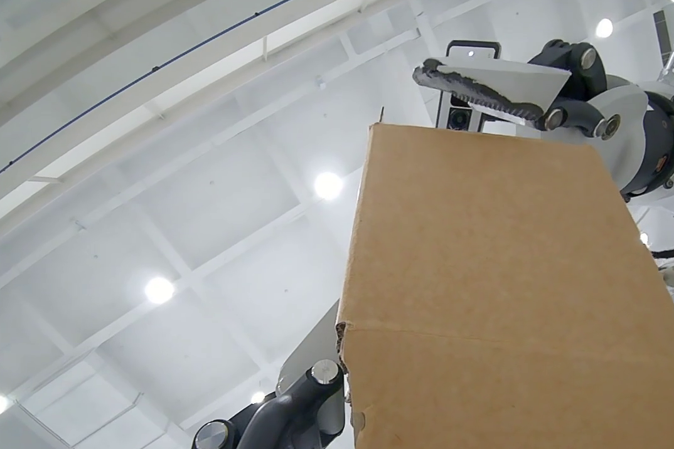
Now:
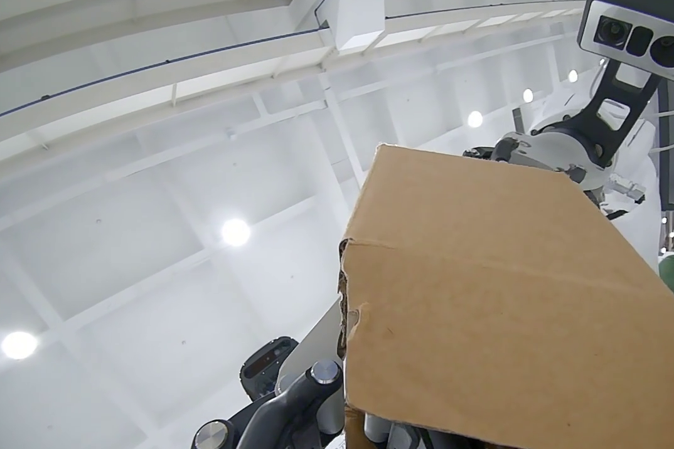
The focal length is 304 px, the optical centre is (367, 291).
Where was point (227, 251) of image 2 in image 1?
[320, 205]
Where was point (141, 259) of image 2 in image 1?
[250, 214]
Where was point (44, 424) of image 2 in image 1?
[185, 351]
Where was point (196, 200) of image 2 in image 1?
[292, 155]
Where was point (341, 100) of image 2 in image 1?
[435, 25]
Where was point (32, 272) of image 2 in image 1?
[166, 227]
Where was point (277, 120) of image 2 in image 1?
[364, 61]
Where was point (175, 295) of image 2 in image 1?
[279, 246]
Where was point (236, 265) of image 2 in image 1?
[330, 217]
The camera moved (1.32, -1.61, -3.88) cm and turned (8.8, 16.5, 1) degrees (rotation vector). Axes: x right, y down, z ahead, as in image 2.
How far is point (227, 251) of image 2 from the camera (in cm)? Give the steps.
In image 1: (320, 205)
Lens distortion: small
Corrected for the turn = (320, 205) rotated by (-8.8, -16.5, -1) degrees = (225, 250)
Parallax in x = 225 - 227 = -2 px, too small to triangulate
Estimated depth ≈ 303.5 cm
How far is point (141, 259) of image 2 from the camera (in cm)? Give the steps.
In image 1: (250, 214)
Lens distortion: small
Corrected for the turn = (250, 214) rotated by (-8.8, -16.5, -1) degrees = (138, 257)
Parallax in x = 138 - 141 = -3 px, too small to triangulate
Estimated depth ≈ 279.3 cm
